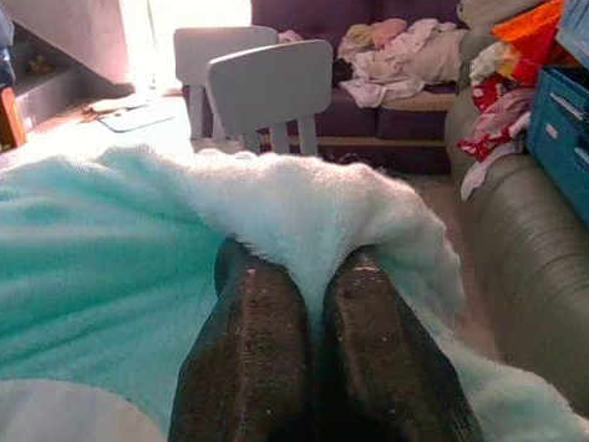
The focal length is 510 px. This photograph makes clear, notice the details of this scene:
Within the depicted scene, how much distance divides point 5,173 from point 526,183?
105.1 centimetres

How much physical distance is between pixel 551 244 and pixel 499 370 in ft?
2.865

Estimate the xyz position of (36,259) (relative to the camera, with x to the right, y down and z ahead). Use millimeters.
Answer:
(-56, 8, 105)

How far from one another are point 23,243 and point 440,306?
9.5 cm

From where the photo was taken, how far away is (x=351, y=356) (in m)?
0.064

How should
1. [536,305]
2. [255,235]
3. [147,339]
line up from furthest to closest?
1. [536,305]
2. [147,339]
3. [255,235]

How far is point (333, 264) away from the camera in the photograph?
7.9cm

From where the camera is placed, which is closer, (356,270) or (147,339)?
(356,270)

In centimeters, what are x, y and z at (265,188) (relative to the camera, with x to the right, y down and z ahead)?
(-0.5, -0.6, 8.8)

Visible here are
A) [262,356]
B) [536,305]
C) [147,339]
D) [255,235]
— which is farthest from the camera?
[536,305]

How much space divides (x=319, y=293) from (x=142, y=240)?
5.0 cm

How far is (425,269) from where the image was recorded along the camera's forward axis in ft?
0.359

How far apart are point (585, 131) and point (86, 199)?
3.019 feet

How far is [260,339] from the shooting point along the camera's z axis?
63 millimetres

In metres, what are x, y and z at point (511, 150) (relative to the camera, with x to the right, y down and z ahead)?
(0.475, -0.157, 1.160)

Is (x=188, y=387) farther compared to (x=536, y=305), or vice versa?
(x=536, y=305)

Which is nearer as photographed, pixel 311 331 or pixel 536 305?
pixel 311 331

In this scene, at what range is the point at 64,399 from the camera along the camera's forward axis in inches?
3.88

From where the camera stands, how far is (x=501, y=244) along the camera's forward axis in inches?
40.44

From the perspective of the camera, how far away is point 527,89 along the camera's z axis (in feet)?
3.805

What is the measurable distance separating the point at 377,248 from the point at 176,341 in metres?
0.045

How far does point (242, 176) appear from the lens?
3.73 inches

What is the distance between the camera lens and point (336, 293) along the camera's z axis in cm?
7.3
